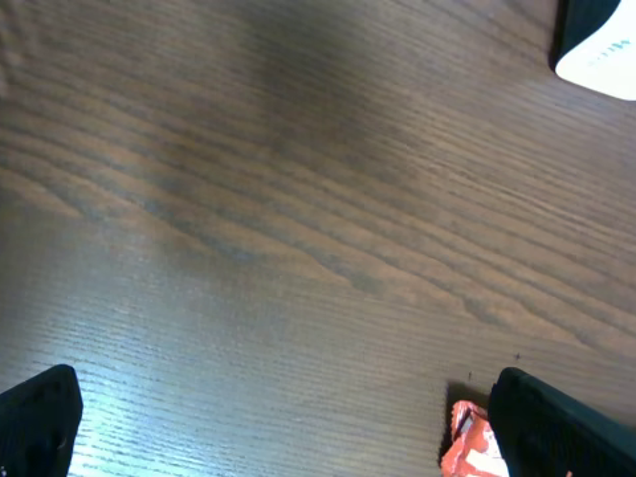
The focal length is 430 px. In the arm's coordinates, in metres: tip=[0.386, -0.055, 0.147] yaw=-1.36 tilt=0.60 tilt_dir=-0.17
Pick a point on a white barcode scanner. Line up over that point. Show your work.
White barcode scanner: at (628, 54)
Going straight down, the gripper lands at: (214, 321)
Gap right in the image ≈ 0.259 m
Gap up in the image ≈ 0.173 m
Image right, in the arm's axes = (cos(yaw), sin(yaw)) = (cos(-1.36), sin(-1.36)) = (0.209, -0.978)
Image up, in the arm's axes = (-sin(yaw), cos(yaw)) = (0.978, 0.209)
Move = gap right × image right + gap up × image up = 0.259 × (0.209, -0.978) + 0.173 × (0.978, 0.209) = (0.223, -0.217) m
Target = tip + move = (0.386, -0.055) + (0.223, -0.217) = (0.609, -0.272) m
Distance to move = √(0.223² + (-0.217)²) = 0.311 m
Lined up already (within 0.02 m)? 0.311 ≥ 0.02, so no
